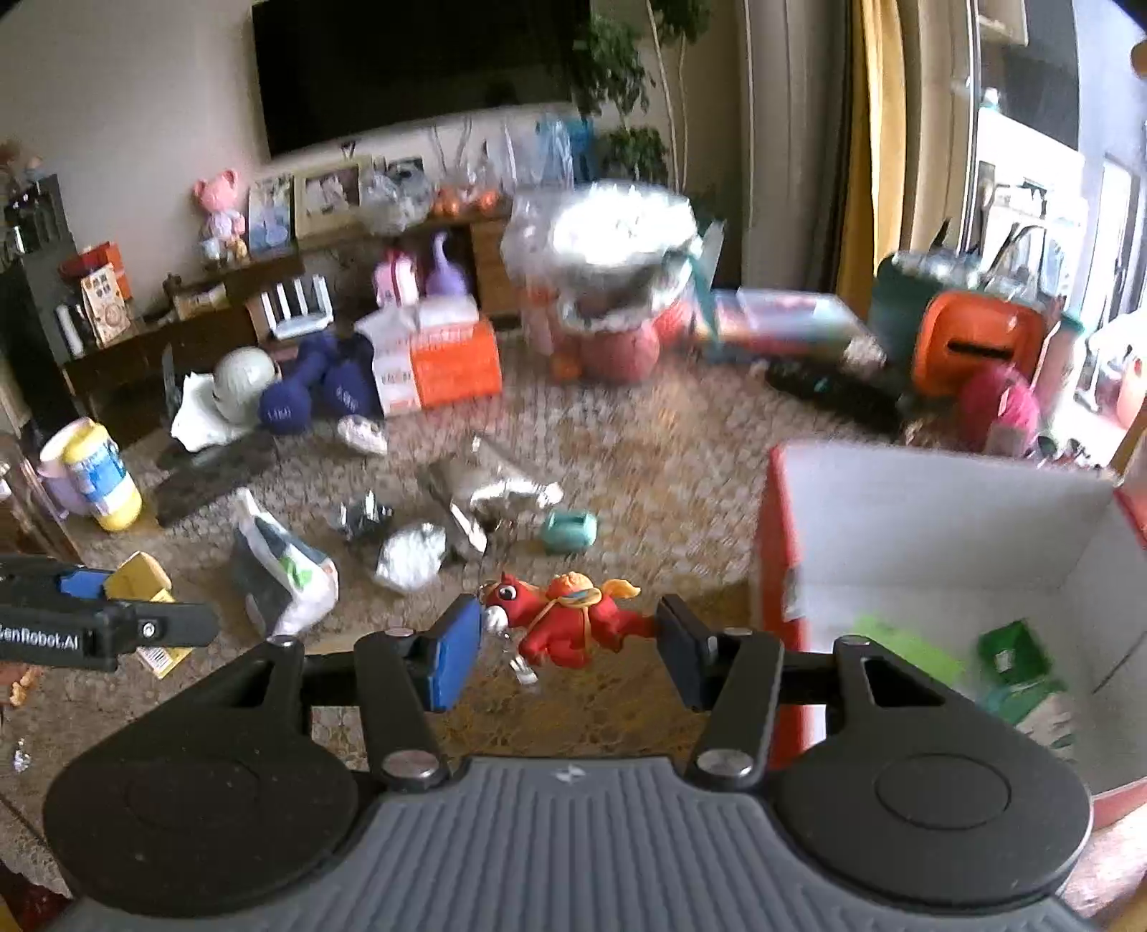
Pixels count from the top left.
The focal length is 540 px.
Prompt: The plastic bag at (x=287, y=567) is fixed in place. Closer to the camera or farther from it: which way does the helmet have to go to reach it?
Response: closer

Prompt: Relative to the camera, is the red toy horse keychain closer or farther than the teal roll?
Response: closer

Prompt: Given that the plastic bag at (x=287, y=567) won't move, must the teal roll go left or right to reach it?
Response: left

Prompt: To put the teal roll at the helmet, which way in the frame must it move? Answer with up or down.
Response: up

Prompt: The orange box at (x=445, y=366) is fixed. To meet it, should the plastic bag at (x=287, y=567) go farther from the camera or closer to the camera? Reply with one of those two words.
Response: farther

